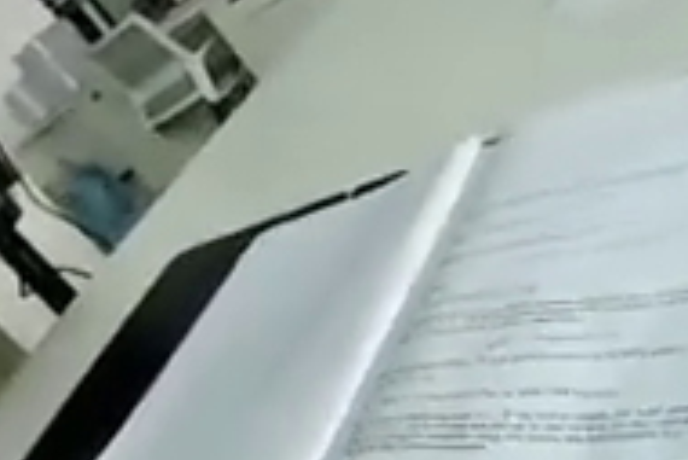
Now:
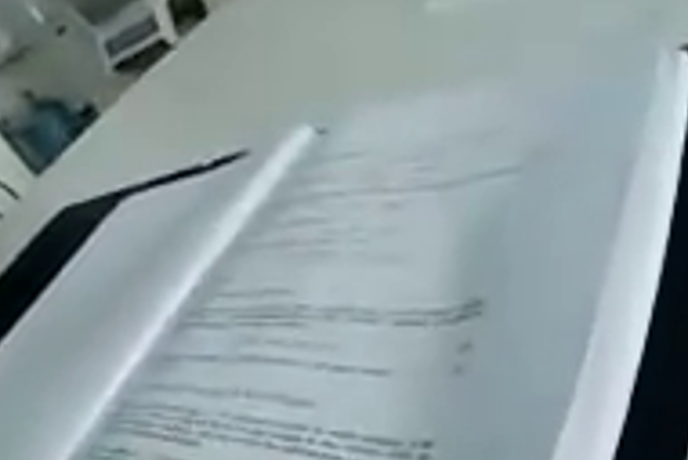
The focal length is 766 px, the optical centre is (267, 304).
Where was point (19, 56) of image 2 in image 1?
[55, 124]
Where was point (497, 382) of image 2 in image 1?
out of view
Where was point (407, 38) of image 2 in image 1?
[537, 48]
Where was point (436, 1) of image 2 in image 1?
[552, 13]
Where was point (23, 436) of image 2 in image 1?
out of view
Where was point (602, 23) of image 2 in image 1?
out of view
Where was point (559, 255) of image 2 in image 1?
out of view
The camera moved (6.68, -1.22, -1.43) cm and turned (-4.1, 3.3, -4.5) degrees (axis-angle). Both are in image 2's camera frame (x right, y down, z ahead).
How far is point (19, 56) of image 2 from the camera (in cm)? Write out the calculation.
In image 1: (55, 124)
Lens distortion: too large to triangulate
Estimated depth: about 382.9 cm
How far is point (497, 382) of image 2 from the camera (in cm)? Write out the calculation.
In image 1: out of view, so can't triangulate
Estimated depth: about 17.9 cm
